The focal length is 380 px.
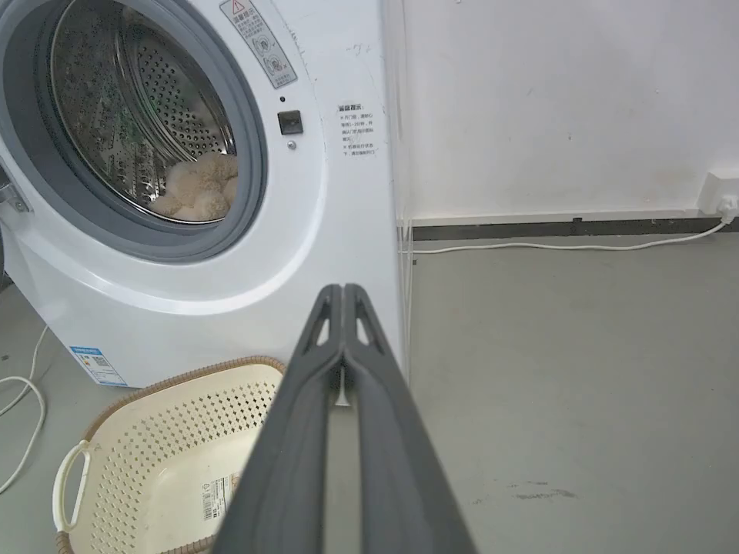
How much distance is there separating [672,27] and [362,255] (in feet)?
2.505

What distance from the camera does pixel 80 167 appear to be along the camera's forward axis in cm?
49.6

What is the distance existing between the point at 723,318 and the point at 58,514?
3.572ft

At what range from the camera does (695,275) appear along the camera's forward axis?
2.738ft

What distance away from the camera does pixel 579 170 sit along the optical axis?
2.894ft

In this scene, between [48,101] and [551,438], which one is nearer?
[48,101]

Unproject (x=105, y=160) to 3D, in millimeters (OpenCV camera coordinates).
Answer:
(-409, -181, 536)

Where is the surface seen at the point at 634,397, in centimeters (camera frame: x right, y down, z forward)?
(42.3, 19.3, 63.3)

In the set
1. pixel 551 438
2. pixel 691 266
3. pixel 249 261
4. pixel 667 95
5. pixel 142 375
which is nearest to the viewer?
pixel 249 261

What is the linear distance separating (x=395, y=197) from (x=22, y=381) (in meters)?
0.958

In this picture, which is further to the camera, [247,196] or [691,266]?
[691,266]

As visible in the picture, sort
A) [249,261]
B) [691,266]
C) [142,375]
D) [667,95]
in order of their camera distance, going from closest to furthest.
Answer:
[249,261] → [142,375] → [667,95] → [691,266]

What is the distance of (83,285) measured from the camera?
52.2 cm

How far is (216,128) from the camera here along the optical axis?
0.750 metres

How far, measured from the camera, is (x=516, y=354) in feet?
2.376

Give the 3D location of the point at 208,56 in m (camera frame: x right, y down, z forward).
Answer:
(-0.149, -0.205, 0.329)

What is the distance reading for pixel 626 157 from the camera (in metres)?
0.854

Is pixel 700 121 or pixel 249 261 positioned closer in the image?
pixel 249 261

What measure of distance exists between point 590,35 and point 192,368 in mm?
950

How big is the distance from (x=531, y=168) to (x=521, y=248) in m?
0.197

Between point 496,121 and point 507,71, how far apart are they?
99mm

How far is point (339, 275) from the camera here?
1.464ft

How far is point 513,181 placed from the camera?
0.916 m
